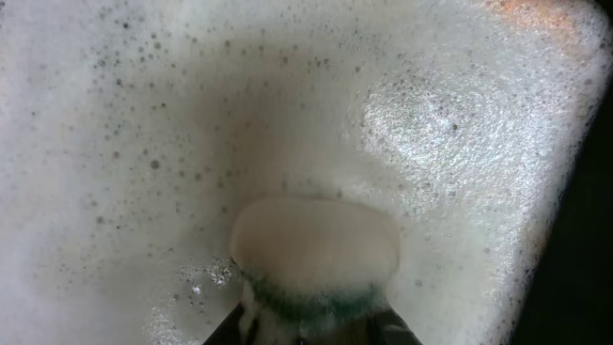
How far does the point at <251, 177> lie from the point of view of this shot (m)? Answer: The camera is 0.104 meters from the point at <251, 177>.
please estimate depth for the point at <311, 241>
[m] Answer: Estimated at 0.096 meters.
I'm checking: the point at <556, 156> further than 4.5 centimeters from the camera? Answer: yes
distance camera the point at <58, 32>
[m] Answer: I'd estimate 0.105 meters.
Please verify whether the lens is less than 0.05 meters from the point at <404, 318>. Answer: no
